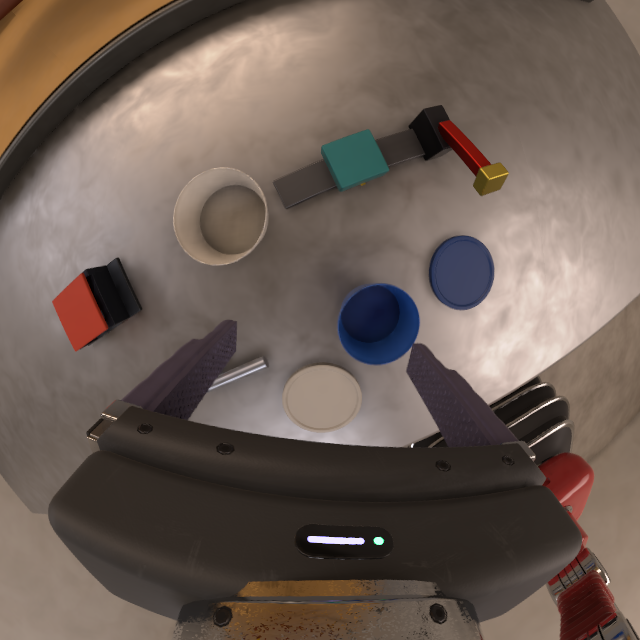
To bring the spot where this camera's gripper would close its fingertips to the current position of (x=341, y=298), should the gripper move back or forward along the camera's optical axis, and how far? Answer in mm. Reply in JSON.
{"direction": "forward", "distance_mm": 131}

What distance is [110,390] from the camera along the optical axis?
1.204 ft

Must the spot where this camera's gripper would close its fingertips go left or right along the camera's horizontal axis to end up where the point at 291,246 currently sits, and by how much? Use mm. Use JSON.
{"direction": "left", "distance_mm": 35}

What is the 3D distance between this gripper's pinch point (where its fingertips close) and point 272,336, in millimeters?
154

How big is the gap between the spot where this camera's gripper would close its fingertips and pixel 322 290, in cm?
13.9

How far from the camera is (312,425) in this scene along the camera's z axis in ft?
1.234

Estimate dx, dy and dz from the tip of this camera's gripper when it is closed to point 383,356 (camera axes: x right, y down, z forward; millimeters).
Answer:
(68, 21, 111)

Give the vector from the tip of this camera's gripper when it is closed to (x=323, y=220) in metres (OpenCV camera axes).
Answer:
(0.001, -0.132, 0.106)

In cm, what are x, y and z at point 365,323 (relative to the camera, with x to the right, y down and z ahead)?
(5.5, 0.4, 34.5)

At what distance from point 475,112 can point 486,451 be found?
0.404 meters

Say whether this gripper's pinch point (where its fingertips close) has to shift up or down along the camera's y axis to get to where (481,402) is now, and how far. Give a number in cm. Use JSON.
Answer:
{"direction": "down", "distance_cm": 2.1}

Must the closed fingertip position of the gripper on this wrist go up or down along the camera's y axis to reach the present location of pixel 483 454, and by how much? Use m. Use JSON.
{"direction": "down", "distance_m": 0.021}

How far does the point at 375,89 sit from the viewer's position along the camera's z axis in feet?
0.883

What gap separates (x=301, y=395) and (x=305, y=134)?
32.0 cm

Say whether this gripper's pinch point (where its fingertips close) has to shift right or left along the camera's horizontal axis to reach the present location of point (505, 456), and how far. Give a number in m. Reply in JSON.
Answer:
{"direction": "right", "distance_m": 0.055}

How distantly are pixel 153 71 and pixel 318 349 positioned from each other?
45.5 cm

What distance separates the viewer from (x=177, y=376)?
116 mm

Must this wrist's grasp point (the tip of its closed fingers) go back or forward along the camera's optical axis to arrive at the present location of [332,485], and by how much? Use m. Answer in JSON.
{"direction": "back", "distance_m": 0.148}

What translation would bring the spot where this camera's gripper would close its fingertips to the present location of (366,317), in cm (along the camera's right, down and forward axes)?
(5.3, -2.3, 13.6)

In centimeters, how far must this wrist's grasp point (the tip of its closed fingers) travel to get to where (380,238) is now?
17.4
